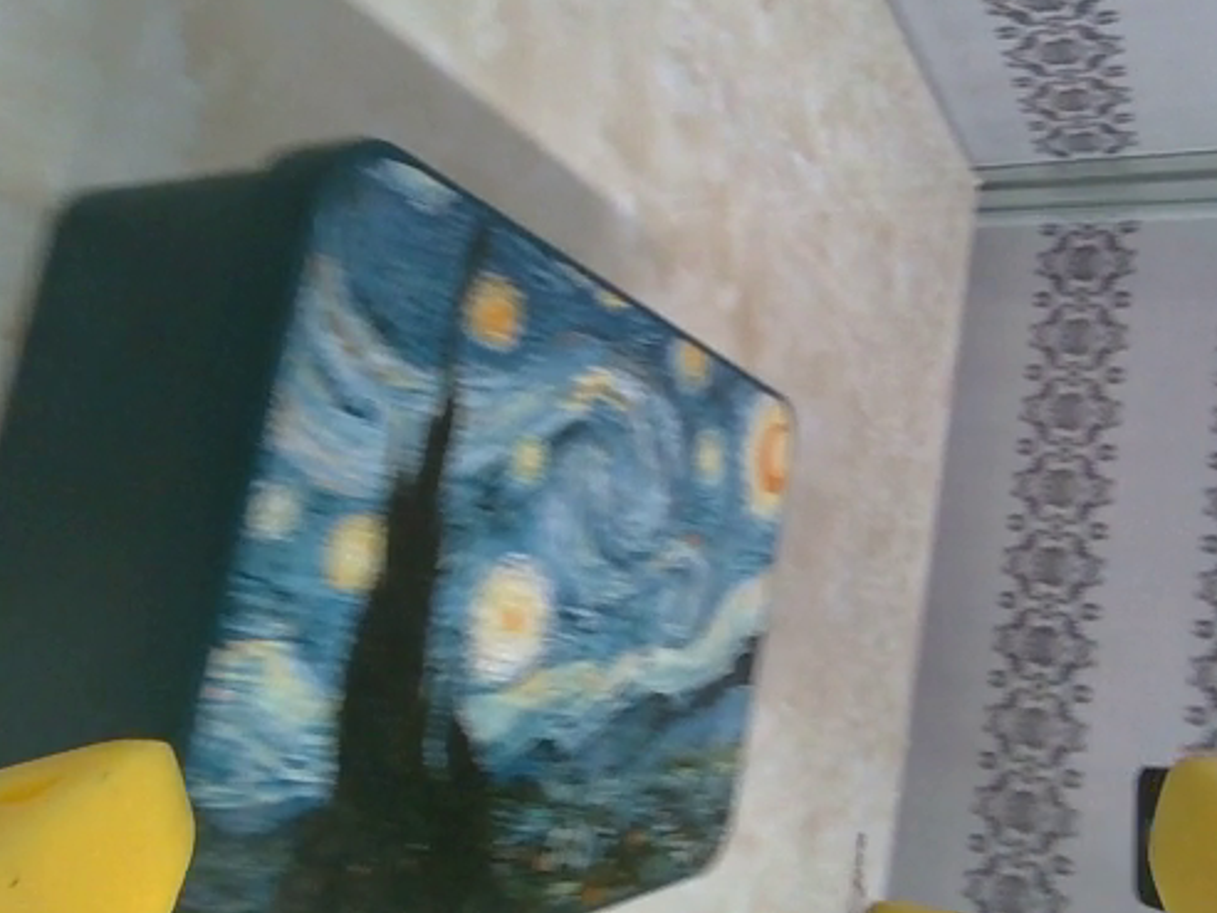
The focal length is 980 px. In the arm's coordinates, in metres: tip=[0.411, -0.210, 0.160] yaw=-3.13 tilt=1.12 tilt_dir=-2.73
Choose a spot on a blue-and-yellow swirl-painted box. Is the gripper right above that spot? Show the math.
Blue-and-yellow swirl-painted box: at (374, 510)
Going straight down, the gripper lands at: (181, 673)
Gap right in the picture ≈ 0.027 m
Gap up in the picture ≈ 0.019 m
Picture right, in the arm's axes = (cos(yaw), sin(yaw)) = (cos(-3.13), sin(-3.13)) = (-1.000, -0.012)
Picture up, in the arm's axes = (-sin(yaw), cos(yaw)) = (0.012, -1.000)
Move = gap right · picture right + gap up · picture up = 0.027 · (-1.000, -0.012) + 0.019 · (0.012, -1.000) = (-0.027, -0.019) m
New position = tip + move = (0.411, -0.210) + (-0.027, -0.019) = (0.384, -0.229) m
Distance to move = √((-0.027)² + (-0.019)²) = 0.033 m
Lined up (within 0.02 m)? 0.033 ≥ 0.02, so no
